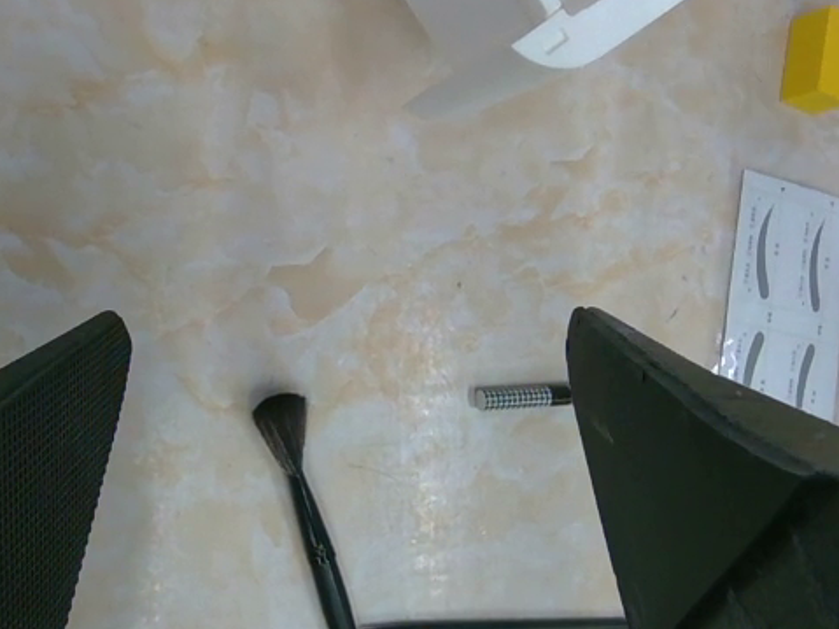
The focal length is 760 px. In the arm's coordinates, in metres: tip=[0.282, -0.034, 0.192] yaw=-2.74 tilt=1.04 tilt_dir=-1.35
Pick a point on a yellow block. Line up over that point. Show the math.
Yellow block: pixel (827, 32)
Spot straight below the gripper: (220, 334)
Error right in the image ≈ 0.316 m
Error up in the image ≈ 0.163 m
Image right, in the arm's axes = (cos(yaw), sin(yaw)) = (cos(-2.74), sin(-2.74)) = (-0.920, -0.391)
Image up, in the arm's axes = (-sin(yaw), cos(yaw)) = (0.391, -0.920)
Move = error right × image right + error up × image up = 0.316 × (-0.920, -0.391) + 0.163 × (0.391, -0.920) = (-0.227, -0.274) m
New position = tip + move = (0.282, -0.034) + (-0.227, -0.274) = (0.055, -0.308) m
Length of the move = √((-0.227)² + (-0.274)²) = 0.356 m
Lined up to begin with (within 0.02 m)? 0.356 ≥ 0.02, so no
